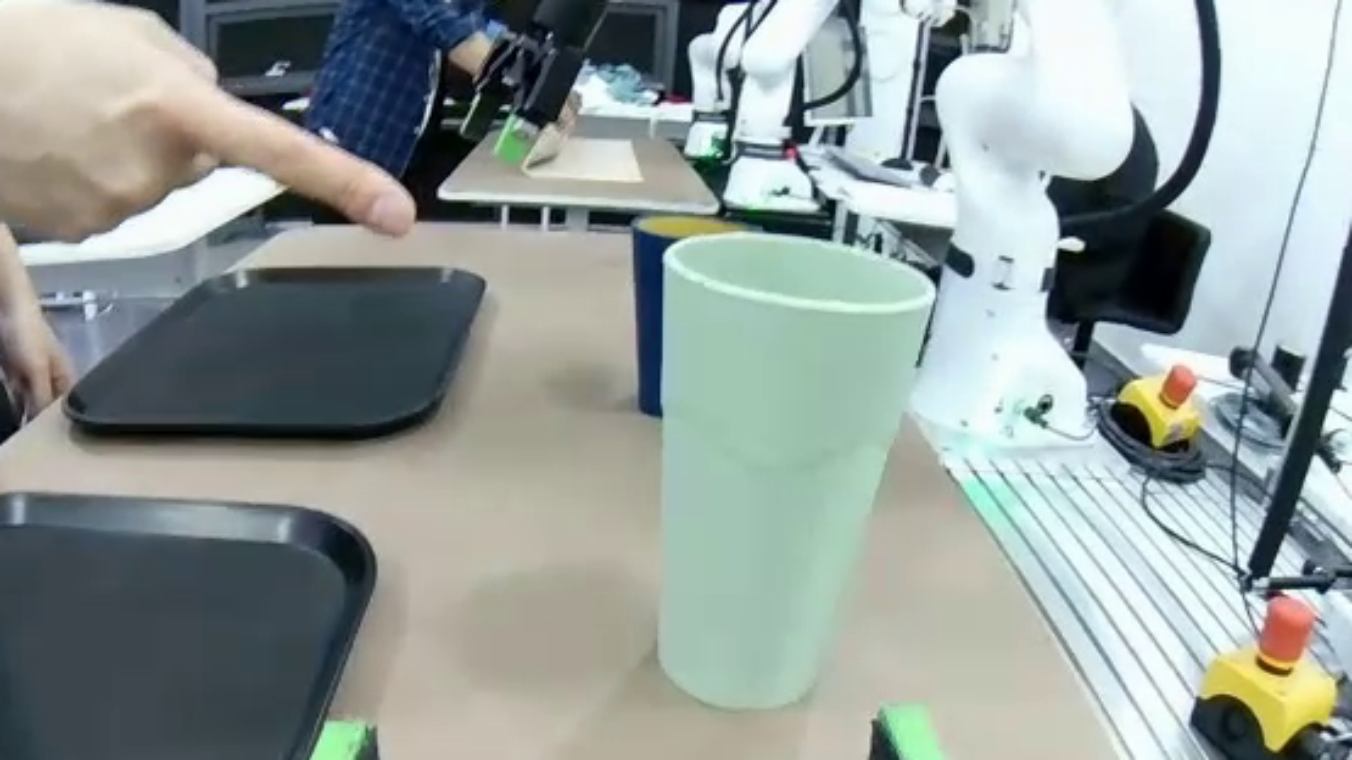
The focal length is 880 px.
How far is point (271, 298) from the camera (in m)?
0.696
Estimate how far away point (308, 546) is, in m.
0.386
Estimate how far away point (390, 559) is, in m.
0.388
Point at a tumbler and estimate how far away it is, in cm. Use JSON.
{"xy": [788, 468], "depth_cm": 26.5}
